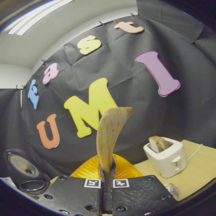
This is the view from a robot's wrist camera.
Out of the spot at (62, 71) and the spot at (69, 178), the one further from the camera is the spot at (62, 71).
Looking at the spot at (172, 64) and the spot at (26, 123), the one further back is the spot at (26, 123).
Seen from the camera, the spot at (28, 83) lies at a depth of ninety-six centimetres.
The distance of the spot at (69, 178) from the spot at (103, 101) is about fifty-two centimetres.
Looking through the camera, the spot at (164, 69) is about forty-five centimetres away.
Along the camera's viewing axis, the spot at (103, 101) is fifty-seven centimetres out.
A straight line from the spot at (62, 71) to the spot at (164, 69) would be seventy-nine centimetres long.
